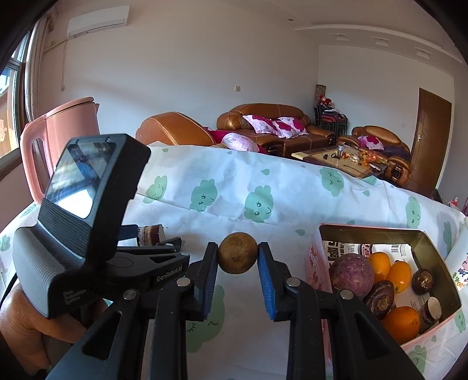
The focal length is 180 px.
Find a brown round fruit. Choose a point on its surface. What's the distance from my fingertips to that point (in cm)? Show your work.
Where the fingertips would meet: pixel (237, 250), depth ≈ 12.9 cm
Brown round fruit: pixel (237, 252), depth ≈ 10.7 cm
Ahead = object depth - fingertip depth = 10.7 - 12.9 = -2.2 cm
Right of the fingertips ≈ 0.0 cm
Down from the fingertips ≈ -0.5 cm
Straight-line distance = sqrt(ahead^2 + right^2 + down^2) = sqrt((-2.2)^2 + 0.0^2 + (-0.5)^2) = 2.3 cm
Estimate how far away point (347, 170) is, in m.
1.29
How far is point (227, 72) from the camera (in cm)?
220.8
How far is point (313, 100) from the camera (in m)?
3.59
